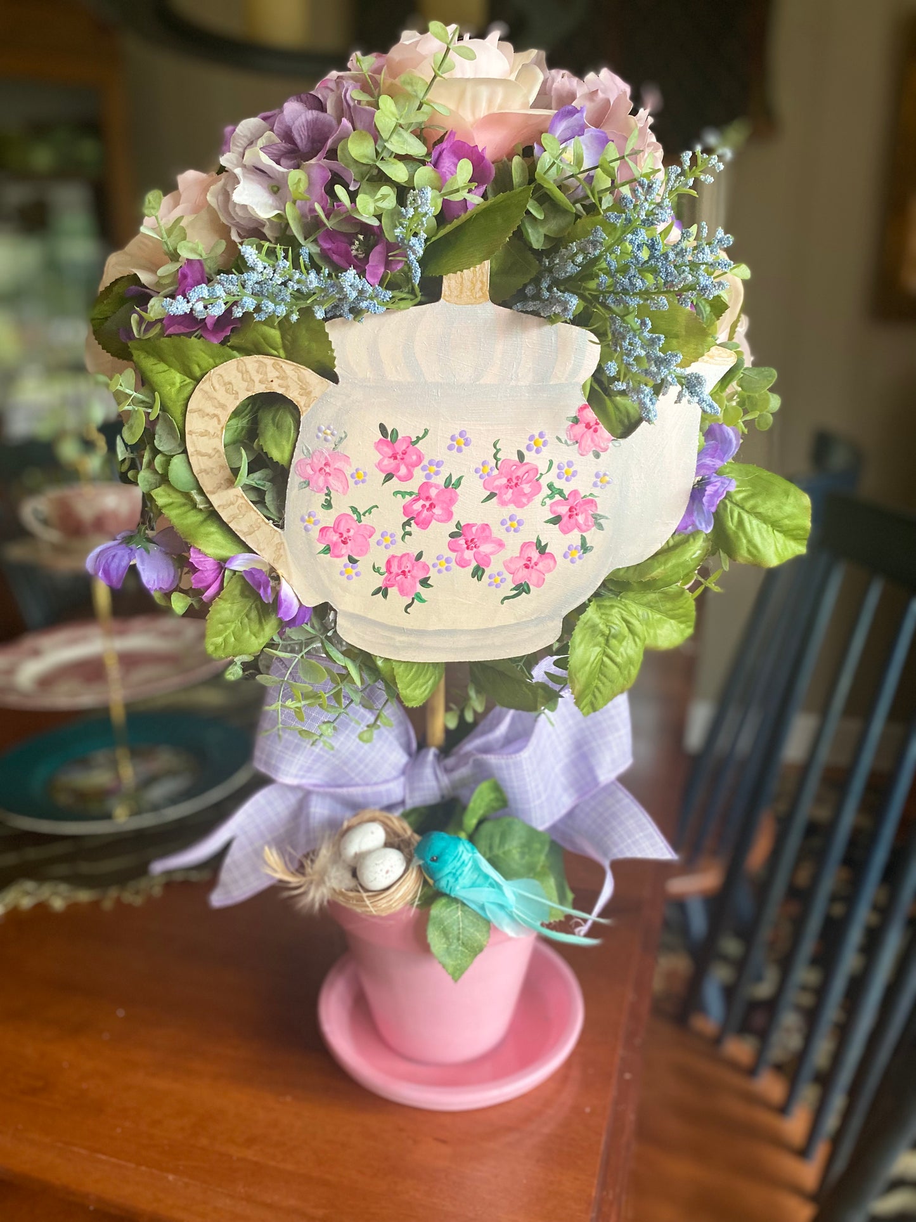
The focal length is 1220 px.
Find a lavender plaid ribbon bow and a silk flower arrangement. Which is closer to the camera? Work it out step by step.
Lavender plaid ribbon bow: pixel (407, 777), depth ≈ 56.3 cm
Silk flower arrangement: pixel (440, 448), depth ≈ 46.9 cm
Depths: 46.9 < 56.3
Closer to the camera: silk flower arrangement
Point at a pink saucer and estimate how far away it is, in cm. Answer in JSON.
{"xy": [466, 1079], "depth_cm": 57.5}
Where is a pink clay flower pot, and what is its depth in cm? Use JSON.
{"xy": [430, 987], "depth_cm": 55.8}
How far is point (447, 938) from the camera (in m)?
0.518
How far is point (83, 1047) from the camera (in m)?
0.609
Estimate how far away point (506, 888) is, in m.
0.523
